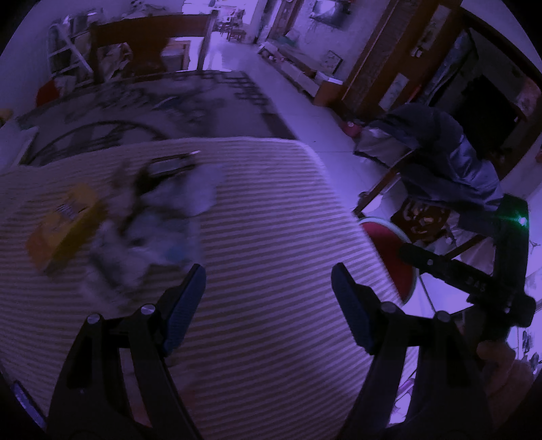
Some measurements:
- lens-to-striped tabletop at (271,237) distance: 0.279 meters
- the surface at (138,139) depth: 0.305 meters
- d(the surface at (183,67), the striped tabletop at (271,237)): 1.971 meters
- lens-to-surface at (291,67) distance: 2.447 meters
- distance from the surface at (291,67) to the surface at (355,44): 0.993 meters
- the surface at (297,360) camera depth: 0.198 meters
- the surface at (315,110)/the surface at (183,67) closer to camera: the surface at (183,67)
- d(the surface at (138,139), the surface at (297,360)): 0.420 meters
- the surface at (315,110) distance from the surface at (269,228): 2.398 meters
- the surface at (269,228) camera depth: 0.286 meters
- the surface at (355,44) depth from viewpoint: 1.828 meters
